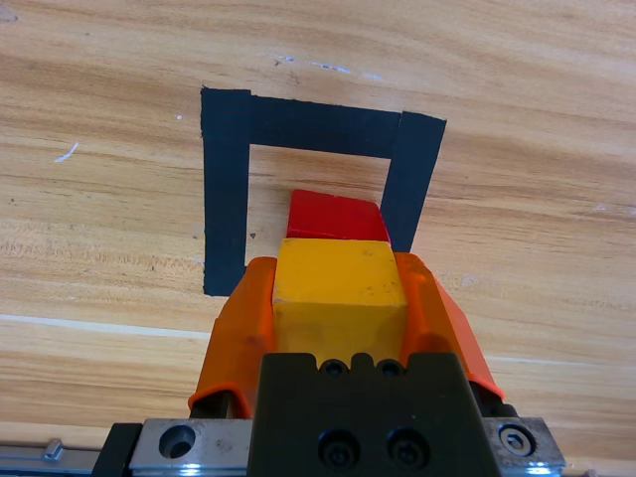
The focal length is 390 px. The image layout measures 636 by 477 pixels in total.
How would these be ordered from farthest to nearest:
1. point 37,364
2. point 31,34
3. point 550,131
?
point 37,364, point 550,131, point 31,34

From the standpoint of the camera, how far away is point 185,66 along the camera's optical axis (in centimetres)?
15.3

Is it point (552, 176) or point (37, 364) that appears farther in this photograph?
point (37, 364)

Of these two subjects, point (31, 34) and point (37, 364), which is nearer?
point (31, 34)

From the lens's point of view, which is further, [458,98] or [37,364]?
[37,364]

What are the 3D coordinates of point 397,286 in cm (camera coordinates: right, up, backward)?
(2.5, -1.2, -12.2)

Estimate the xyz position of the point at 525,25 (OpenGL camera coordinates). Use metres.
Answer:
(0.080, 0.085, -0.148)

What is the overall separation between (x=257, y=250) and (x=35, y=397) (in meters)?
0.181

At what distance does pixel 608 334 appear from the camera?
0.743 feet

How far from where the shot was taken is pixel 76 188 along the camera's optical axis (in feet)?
0.579

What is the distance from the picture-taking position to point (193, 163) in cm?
17.2

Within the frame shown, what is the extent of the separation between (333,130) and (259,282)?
78 millimetres

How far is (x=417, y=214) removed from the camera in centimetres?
18.6

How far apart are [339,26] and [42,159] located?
139 millimetres

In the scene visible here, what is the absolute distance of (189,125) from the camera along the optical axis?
16.4cm

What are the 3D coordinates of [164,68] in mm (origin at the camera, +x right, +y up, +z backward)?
(-61, 71, -153)

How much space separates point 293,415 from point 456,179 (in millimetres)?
142

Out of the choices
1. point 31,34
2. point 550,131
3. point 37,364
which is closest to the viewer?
point 31,34

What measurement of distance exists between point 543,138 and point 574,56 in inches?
1.29

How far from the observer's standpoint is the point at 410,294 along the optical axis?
11.8 centimetres

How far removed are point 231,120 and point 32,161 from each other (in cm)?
9.1

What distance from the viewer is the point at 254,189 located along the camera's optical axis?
17.9cm

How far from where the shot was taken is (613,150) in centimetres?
17.2
